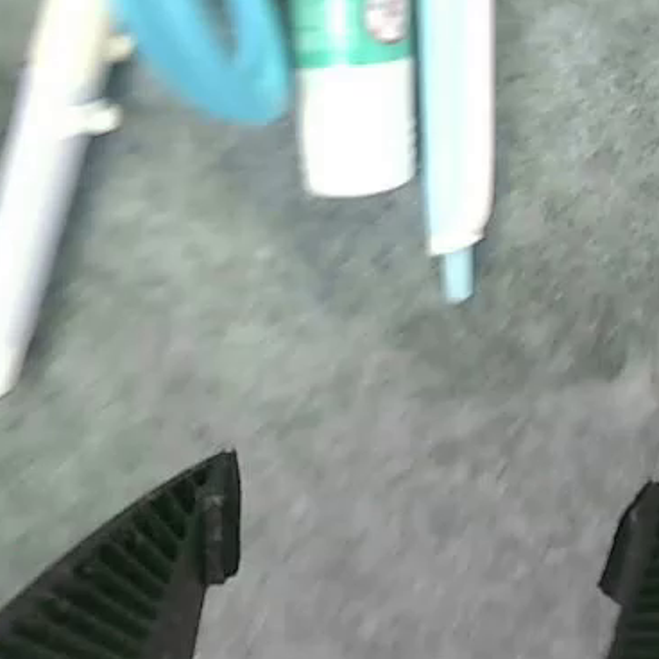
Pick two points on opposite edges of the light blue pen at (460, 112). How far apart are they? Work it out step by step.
Physical size: about 1.4 cm
Edges: (423, 114), (492, 112)
Apparent size = sqrt((492 - 423)^2 + (114 - 112)^2) = 69 px
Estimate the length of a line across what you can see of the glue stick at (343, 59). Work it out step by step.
Physical size: about 2.1 cm
Edges: (297, 61), (413, 57)
Apparent size = sqrt((413 - 297)^2 + (61 - 57)^2) = 116 px
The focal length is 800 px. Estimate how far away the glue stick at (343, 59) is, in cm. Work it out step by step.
Depth = focal length * physical size / apparent size = 800 * 2.1 / 116 = 14.5 cm
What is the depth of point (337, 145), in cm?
14.5
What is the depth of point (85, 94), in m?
0.155
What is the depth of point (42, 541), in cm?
20.5
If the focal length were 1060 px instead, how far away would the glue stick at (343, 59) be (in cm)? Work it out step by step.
Depth = focal length * physical size / apparent size = 1060 * 2.1 / 116 = 19.2 cm
